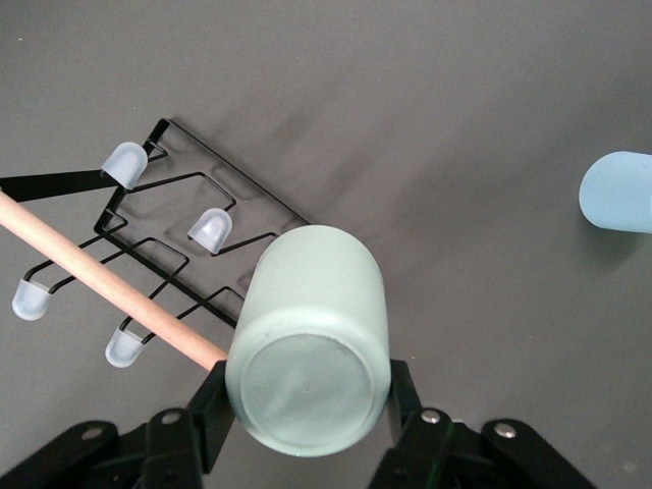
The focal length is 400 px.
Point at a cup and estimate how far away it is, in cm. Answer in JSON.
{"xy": [311, 341], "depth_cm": 12.5}
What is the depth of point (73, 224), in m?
0.381
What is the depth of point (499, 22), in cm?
35.0
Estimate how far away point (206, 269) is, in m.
0.393
